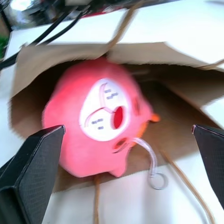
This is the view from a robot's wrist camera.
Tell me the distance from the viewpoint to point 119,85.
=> Point 119,85 sits about 145 millimeters away.
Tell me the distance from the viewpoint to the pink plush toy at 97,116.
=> The pink plush toy at 97,116 sits about 128 millimeters away.
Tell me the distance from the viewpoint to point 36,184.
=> Point 36,184 sits about 64 millimeters away.
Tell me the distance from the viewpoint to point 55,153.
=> Point 55,153 sits about 87 millimeters away.
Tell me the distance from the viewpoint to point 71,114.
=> Point 71,114 sits about 119 millimeters away.
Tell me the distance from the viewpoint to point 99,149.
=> Point 99,149 sits about 132 millimeters away.
